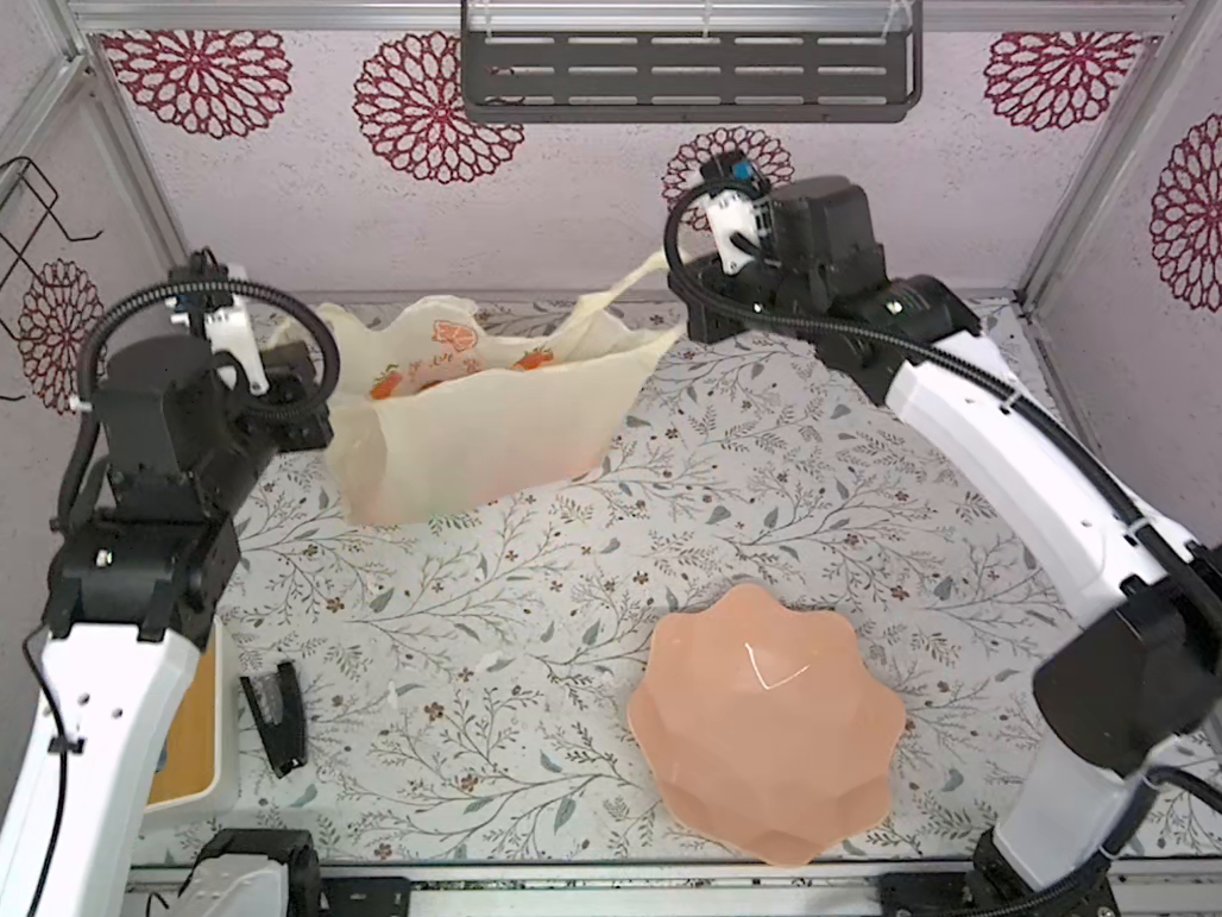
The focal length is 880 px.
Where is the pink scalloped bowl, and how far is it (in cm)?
(745, 692), 89.1 cm
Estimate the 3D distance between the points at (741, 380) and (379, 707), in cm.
58.9
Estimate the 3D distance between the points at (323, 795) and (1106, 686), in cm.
67.0
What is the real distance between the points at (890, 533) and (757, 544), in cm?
15.4
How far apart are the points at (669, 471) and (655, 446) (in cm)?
3.9
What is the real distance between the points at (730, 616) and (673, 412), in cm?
30.2
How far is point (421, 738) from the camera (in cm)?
86.2
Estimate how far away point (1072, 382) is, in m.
1.21
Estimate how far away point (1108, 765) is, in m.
0.50
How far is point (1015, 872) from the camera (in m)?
0.66
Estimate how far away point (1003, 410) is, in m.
0.53
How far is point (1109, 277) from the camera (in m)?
1.14
